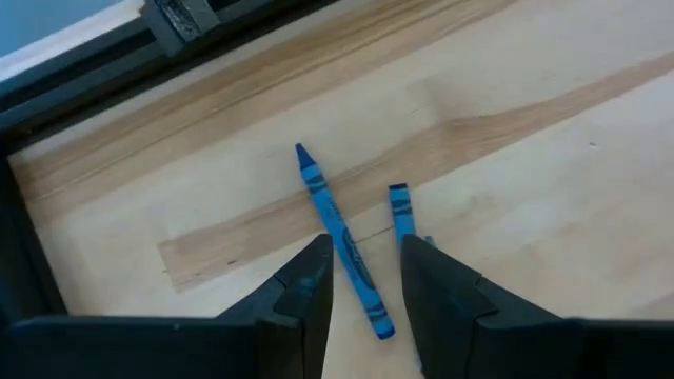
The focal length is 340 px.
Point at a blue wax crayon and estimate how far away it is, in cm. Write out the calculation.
Position in the image: (314, 180)
Opposite edges: (296, 144), (388, 337)
Apparent size = √((388 − 296)² + (337 − 144)²) = 214 px
True size ≈ 9.3 cm
Distance from the camera = focal length × true size / apparent size = 340 × 9.3 / 214 = 14.8 cm
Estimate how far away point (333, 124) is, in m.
0.153
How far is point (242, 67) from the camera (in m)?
0.155
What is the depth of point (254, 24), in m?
0.152
